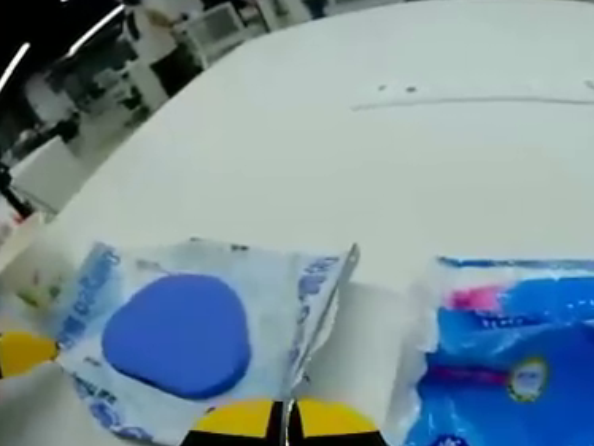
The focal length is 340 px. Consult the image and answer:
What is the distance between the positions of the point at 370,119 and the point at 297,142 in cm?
7.1

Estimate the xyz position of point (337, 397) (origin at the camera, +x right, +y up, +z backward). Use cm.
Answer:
(1.9, -7.5, -13.1)

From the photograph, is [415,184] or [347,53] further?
[347,53]

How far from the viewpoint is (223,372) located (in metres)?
0.15

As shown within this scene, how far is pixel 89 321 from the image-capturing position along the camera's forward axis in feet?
0.67

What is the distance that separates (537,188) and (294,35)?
73.3 centimetres

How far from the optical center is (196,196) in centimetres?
30.3

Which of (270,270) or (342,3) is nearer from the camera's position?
(270,270)

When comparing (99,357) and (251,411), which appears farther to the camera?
(99,357)

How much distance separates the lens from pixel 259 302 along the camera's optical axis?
0.17 metres

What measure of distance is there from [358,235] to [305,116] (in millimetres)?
190

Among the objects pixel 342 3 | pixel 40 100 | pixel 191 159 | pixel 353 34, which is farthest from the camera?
pixel 40 100

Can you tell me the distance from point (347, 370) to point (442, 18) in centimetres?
63.0

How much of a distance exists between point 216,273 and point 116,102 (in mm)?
4294

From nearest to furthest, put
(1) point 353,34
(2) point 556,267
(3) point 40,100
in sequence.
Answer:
(2) point 556,267, (1) point 353,34, (3) point 40,100

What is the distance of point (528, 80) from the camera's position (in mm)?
262

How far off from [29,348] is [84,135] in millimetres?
4455

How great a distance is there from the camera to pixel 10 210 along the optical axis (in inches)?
9.12

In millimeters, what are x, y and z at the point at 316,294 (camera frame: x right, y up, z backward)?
(9, -32, -151)

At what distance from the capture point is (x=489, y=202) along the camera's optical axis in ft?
0.58

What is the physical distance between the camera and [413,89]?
31.3 centimetres

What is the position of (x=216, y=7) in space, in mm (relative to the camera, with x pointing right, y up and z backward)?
(-600, 1721, -2215)

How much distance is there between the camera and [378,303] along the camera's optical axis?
15.9 cm
